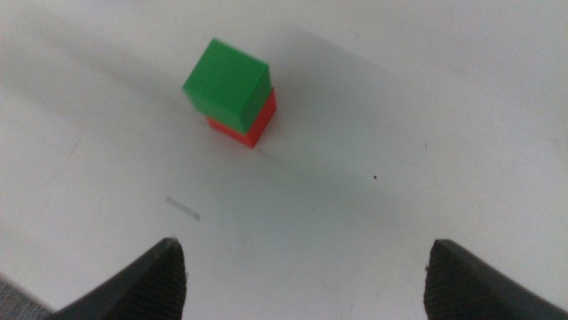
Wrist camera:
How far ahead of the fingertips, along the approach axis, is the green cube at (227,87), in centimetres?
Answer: 21.5 centimetres
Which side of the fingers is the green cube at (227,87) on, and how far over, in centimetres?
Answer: left: 5.2 centimetres
